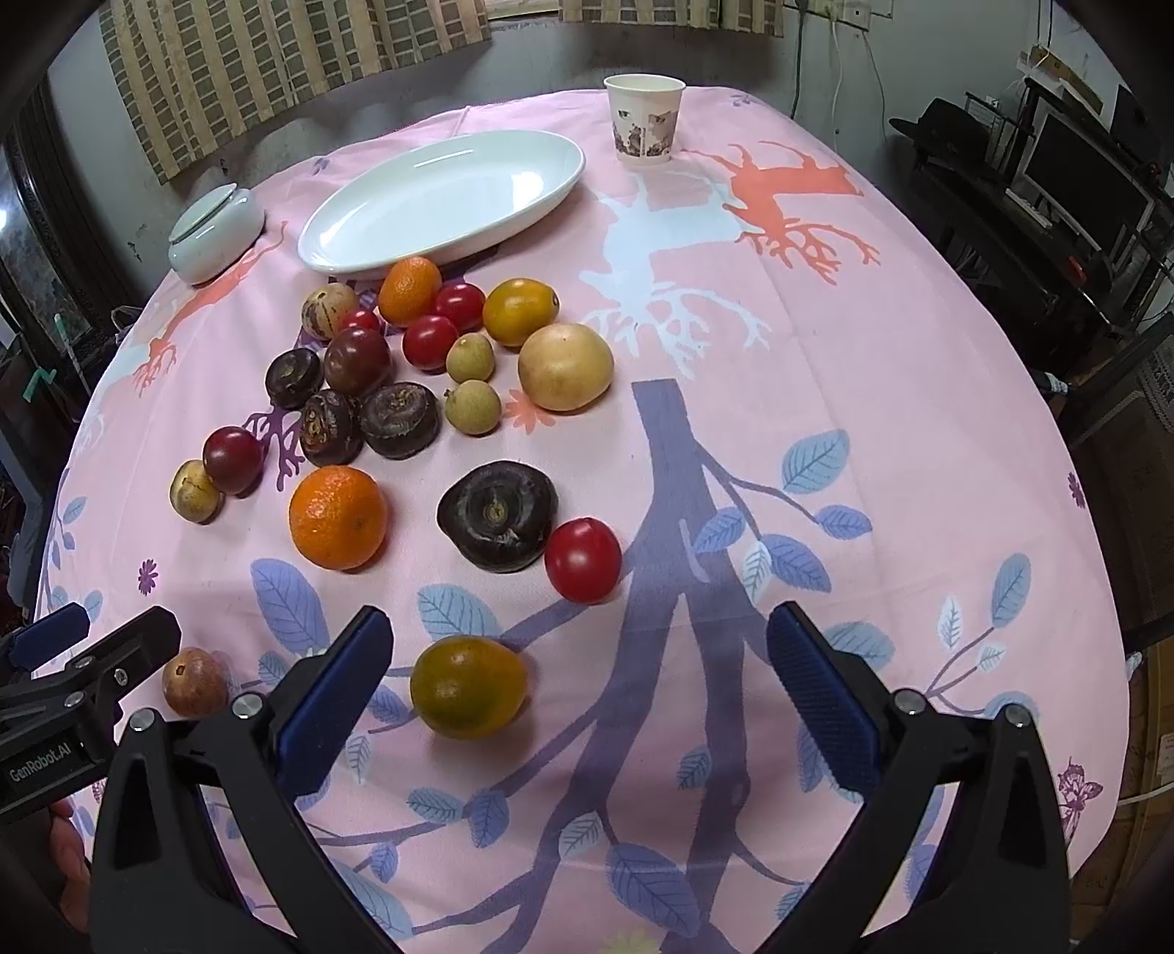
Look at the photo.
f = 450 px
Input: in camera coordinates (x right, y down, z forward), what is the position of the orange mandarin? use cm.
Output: (-10.0, 1.6, 16.6)
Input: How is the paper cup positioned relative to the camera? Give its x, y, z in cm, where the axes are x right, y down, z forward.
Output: (5.4, -31.2, 29.5)
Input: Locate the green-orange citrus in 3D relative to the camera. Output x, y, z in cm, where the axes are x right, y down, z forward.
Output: (-3.8, 6.9, 13.6)
